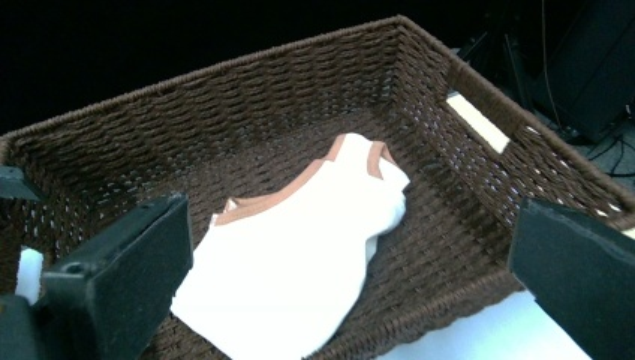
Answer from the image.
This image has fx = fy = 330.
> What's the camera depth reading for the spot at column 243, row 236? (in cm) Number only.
30.4
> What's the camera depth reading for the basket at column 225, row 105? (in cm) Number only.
33.1
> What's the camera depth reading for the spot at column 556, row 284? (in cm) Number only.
7.0
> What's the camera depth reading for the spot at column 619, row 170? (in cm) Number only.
112.2
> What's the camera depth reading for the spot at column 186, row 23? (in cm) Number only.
82.9
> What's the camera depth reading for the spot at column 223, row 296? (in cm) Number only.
27.9
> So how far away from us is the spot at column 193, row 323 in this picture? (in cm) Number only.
27.1
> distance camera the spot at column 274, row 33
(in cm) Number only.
95.1
